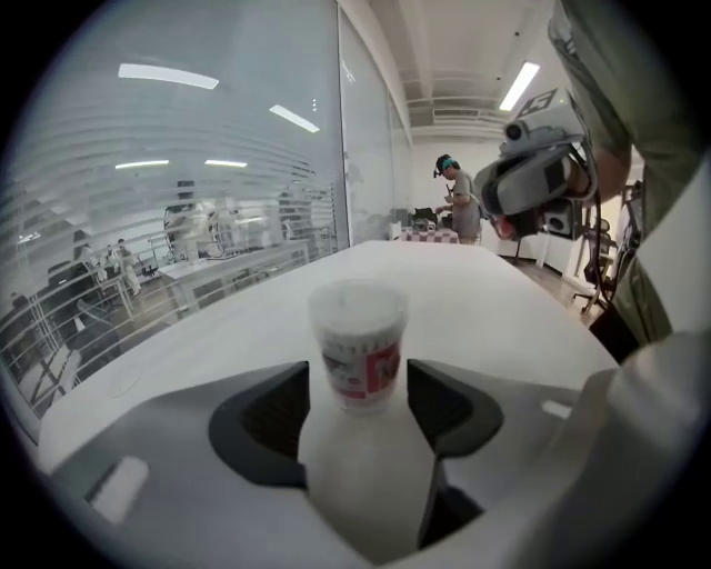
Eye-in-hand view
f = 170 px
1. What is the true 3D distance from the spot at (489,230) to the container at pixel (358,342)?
The distance from the spot at (489,230) to the container at pixel (358,342) is 417.5 cm.
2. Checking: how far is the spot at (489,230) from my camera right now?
The spot at (489,230) lies at roughly 291.7 cm from the camera.
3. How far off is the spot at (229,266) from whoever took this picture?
The estimated depth of the spot at (229,266) from the camera is 29.0 cm.
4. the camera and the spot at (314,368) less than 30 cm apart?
yes
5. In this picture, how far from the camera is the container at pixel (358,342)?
Measured from the camera, the container at pixel (358,342) is 6.8 cm away.
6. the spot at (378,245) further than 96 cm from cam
no
